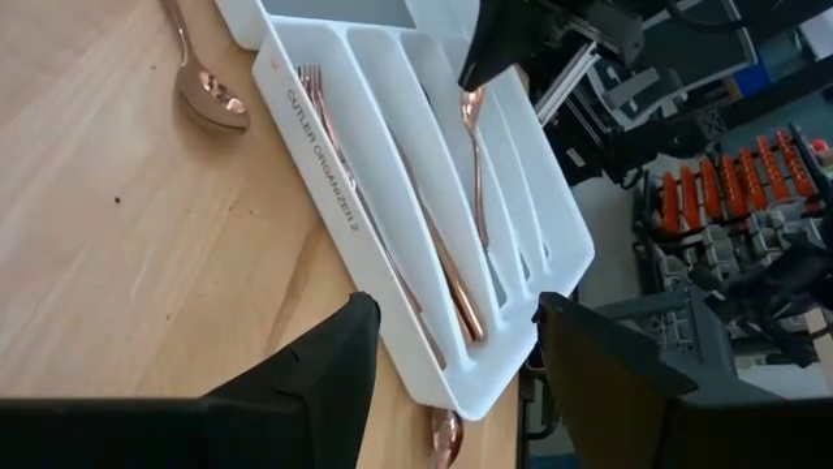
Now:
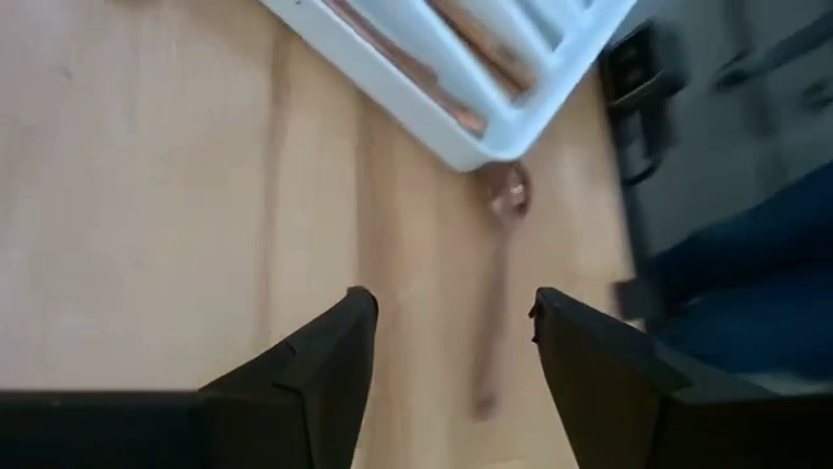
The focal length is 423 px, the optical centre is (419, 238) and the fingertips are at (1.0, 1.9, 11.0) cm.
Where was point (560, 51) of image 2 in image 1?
[506, 311]
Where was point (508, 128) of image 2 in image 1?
[463, 375]
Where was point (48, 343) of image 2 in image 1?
out of view
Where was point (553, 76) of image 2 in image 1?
[503, 343]
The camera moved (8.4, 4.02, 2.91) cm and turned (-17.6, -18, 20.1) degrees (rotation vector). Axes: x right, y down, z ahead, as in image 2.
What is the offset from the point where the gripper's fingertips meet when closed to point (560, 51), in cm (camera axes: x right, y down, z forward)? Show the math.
Same point in image 1: (506, 311)
Lens distortion: small
With the camera's turn undone = (506, 311) rotated by (17.6, 18, -20.1) degrees = (658, 117)
Disparity in x = 658 - 560 = 98 px
Pixels from centre = 658 - 419 = 239 px
Depth = (focal length * move right - pixels from centre * move ahead) / disparity = (423 * 8.4 - 239 * 2.91) / 98 = (3553.2 - 695.49) / 98 = 2857.71 / 98 = 29.2 cm
Right of the camera = (x - centre x) * depth / focal length = (560 - 419) * 29.2 / 423 = 9.7 cm
Down from the camera = (y - centre y) * depth / focal length = (51 - 238) * 29.2 / 423 = -12.9 cm
From the fingertips = (right, down, depth) - fingertips = (9.7, -12.9, 29.2) - (1.0, 1.9, 11.0) = (8.7, -14.8, 18.2) cm
Is that point where the fingertips would close? no
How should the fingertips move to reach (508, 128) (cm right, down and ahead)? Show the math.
Same point in image 1: (463, 375)
Lens distortion: small
With the camera's turn undone = (463, 375) rotated by (17.6, 18, -20.1) degrees = (625, 200)
Disparity in x = 625 - 508 = 117 px
Pixels from centre = 625 - 419 = 206 px
Depth = (focal length * move right - pixels from centre * move ahead) / disparity = (423 * 8.4 - 206 * 2.91) / 117 = (3553.2 - 599.46) / 117 = 2953.74 / 117 = 25.2 cm
Right of the camera = (x - centre x) * depth / focal length = (508 - 419) * 25.2 / 423 = 5.3 cm
Down from the camera = (y - centre y) * depth / focal length = (128 - 238) * 25.2 / 423 = -6.6 cm
From the fingertips = (right, down, depth) - fingertips = (5.3, -6.6, 25.2) - (1.0, 1.9, 11.0) = (4.3, -8.5, 14.2) cm
Is that point where the fingertips would close? no
